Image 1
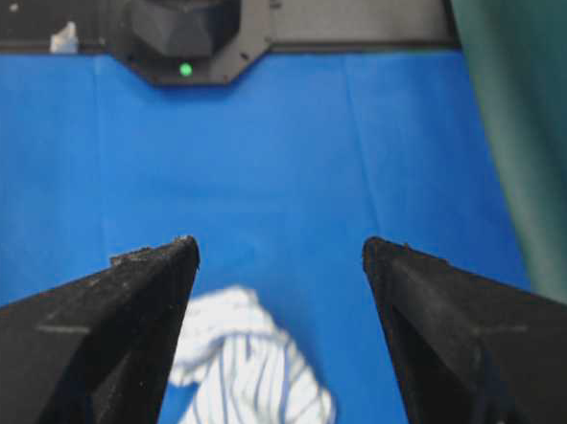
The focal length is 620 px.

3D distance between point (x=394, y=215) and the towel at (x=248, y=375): 0.23 m
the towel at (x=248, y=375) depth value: 0.56 m
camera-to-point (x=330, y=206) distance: 0.66 m
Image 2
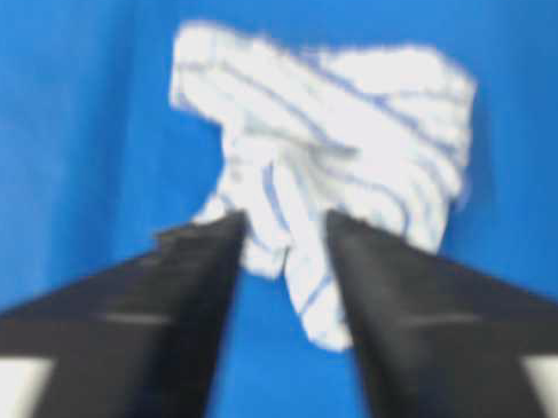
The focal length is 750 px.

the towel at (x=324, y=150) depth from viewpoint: 0.34 m
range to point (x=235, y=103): 0.35 m
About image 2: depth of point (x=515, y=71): 0.38 m
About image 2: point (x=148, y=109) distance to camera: 0.38 m
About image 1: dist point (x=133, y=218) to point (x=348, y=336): 0.24 m
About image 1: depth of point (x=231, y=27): 0.70 m
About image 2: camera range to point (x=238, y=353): 0.33 m
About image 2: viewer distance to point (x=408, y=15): 0.40 m
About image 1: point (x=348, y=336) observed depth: 0.61 m
